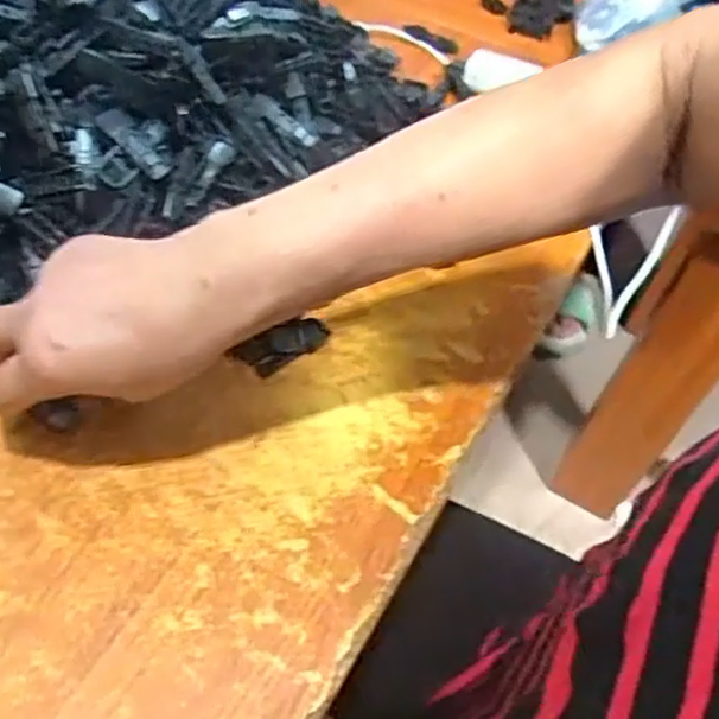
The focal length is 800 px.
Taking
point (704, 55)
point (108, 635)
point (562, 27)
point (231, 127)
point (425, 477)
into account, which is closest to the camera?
point (704, 55)

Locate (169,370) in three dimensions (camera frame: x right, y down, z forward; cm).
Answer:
(-8.3, 0.5, 34.4)

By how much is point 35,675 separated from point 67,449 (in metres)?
0.110

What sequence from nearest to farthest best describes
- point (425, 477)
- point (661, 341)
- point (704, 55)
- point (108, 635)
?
point (704, 55) < point (108, 635) < point (425, 477) < point (661, 341)

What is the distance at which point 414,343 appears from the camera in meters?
0.488

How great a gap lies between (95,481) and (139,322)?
10.7 cm

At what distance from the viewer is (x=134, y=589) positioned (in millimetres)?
372

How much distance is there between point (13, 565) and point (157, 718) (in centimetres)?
9.5

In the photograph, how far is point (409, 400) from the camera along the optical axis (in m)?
0.461

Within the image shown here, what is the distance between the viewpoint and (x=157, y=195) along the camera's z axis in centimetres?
43.5

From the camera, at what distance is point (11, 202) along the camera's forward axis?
41.5cm

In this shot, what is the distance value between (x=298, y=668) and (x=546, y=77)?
280 millimetres

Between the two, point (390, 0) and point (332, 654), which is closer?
point (332, 654)

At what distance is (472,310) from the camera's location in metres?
0.505

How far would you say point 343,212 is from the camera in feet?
1.109

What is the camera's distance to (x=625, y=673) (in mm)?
253

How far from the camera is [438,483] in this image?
1.416ft

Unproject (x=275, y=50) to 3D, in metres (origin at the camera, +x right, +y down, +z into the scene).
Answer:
(-0.057, -0.212, 0.528)

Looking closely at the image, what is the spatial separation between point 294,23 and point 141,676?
435mm

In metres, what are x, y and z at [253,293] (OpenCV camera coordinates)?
(-0.045, -0.028, 0.336)

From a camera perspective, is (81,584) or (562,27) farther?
(562,27)

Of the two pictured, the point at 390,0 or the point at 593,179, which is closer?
the point at 593,179

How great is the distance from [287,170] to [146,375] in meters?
0.203
